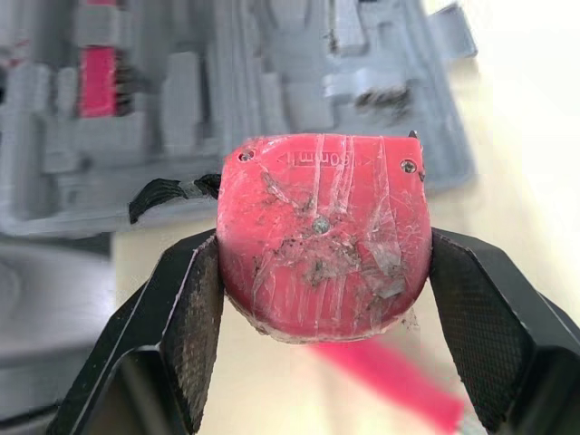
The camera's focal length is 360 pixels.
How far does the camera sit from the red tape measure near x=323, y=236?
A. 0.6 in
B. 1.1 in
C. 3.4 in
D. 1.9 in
C. 3.4 in
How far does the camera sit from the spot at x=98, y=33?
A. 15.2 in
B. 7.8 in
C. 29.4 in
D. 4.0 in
B. 7.8 in
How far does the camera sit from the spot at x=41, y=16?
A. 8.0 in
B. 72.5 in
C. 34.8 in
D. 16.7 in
A. 8.0 in
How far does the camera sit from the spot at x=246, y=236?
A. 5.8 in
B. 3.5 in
B. 3.5 in
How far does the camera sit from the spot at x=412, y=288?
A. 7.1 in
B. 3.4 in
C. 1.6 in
B. 3.4 in
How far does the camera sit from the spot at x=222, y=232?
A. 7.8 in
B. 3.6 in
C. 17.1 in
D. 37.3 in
B. 3.6 in
